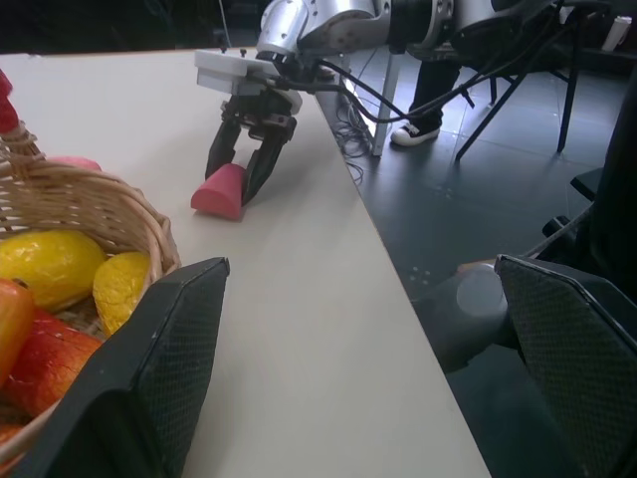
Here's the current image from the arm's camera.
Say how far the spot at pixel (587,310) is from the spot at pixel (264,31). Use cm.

About 34.5 cm.

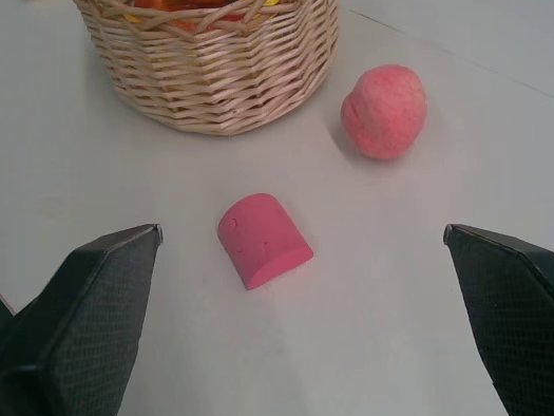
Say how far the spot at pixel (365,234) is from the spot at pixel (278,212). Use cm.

About 6.3 cm.

